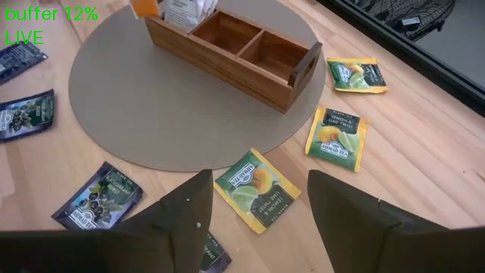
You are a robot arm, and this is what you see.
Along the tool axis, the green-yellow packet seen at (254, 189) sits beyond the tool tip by 13.8 centimeters.
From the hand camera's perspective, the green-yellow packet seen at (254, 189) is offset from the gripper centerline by 9.2 centimeters down.
